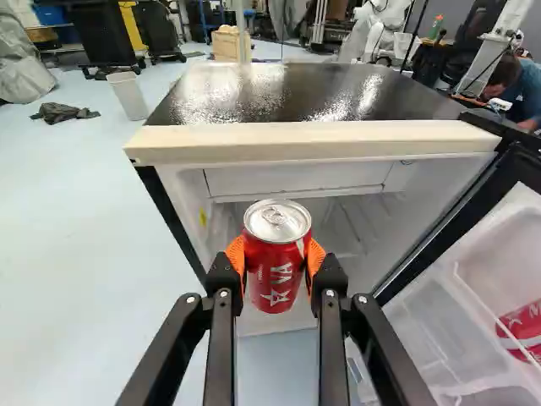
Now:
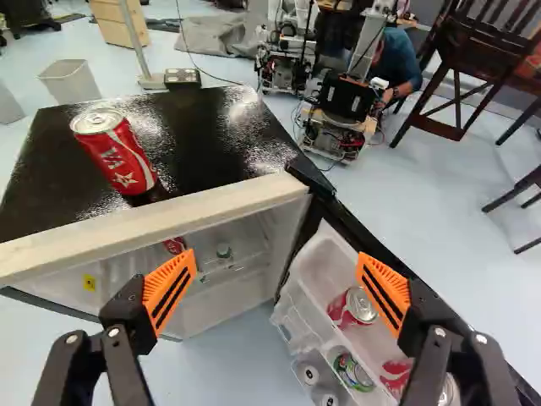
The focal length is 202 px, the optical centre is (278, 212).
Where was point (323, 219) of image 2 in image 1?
[520, 183]
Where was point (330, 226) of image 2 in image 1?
[534, 191]
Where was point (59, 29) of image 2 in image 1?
[185, 61]
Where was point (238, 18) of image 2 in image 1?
[329, 59]
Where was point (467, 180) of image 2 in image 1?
out of view
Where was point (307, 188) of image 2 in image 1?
[499, 139]
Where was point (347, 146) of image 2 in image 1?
hidden
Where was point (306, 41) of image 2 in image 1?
[402, 70]
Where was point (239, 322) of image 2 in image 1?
[298, 338]
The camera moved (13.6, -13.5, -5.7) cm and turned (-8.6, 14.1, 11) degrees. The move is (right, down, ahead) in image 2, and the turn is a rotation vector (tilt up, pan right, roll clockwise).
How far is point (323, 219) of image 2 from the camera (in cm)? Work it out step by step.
Match in image 1: (520, 183)
Lens distortion: too large to triangulate
Depth by eye ≈ 34.8 cm
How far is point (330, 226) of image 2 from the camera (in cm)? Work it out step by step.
Match in image 1: (534, 191)
Lens distortion: too large to triangulate
Depth by eye ≈ 33.8 cm
